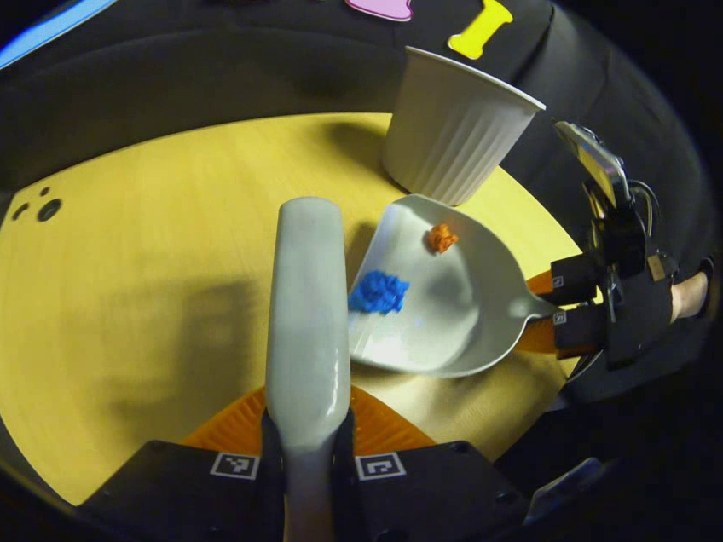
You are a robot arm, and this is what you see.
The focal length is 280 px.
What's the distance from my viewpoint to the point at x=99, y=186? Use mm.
Looks like 224 millimeters.
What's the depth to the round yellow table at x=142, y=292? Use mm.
Its depth is about 182 millimeters.
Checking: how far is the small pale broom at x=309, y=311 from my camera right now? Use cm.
Roughly 11.6 centimeters.
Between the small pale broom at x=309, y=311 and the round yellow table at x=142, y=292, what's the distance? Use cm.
Roughly 18.0 centimeters in a straight line.
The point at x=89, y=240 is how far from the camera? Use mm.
Estimated at 183 millimeters.
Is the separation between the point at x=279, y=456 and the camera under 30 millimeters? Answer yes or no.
no
